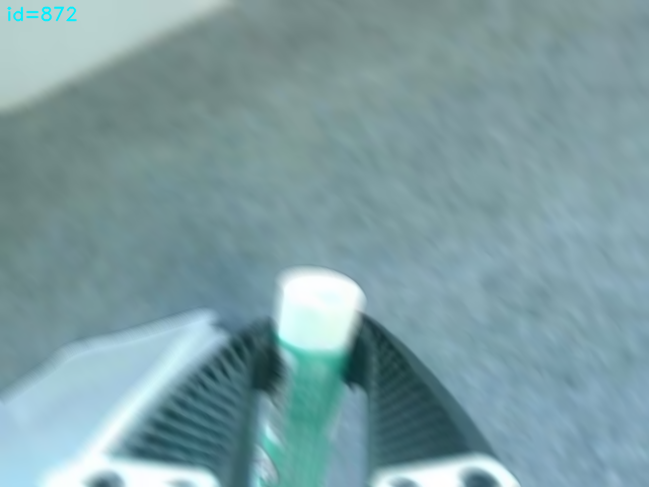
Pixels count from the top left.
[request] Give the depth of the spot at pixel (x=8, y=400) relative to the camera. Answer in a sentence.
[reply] Measured from the camera, the spot at pixel (x=8, y=400) is 336 millimeters away.
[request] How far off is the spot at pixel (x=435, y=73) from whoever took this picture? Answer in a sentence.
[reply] The spot at pixel (x=435, y=73) has a depth from the camera of 307 millimeters.
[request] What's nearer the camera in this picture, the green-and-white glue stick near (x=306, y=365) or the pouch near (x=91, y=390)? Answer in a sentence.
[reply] Looking at the green-and-white glue stick near (x=306, y=365) and the pouch near (x=91, y=390), what sits nearer the lens is the green-and-white glue stick.
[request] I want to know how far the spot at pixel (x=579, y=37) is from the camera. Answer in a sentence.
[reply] The distance between the camera and the spot at pixel (x=579, y=37) comes out to 284 millimeters.
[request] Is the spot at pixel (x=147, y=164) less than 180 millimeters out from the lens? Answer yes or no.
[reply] no
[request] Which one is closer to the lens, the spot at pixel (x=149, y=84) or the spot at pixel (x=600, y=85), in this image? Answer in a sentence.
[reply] Checking the spot at pixel (x=149, y=84) against the spot at pixel (x=600, y=85), the one with less depth is the spot at pixel (x=600, y=85).
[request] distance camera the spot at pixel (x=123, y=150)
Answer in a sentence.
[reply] The image puts the spot at pixel (x=123, y=150) at a depth of 376 millimeters.
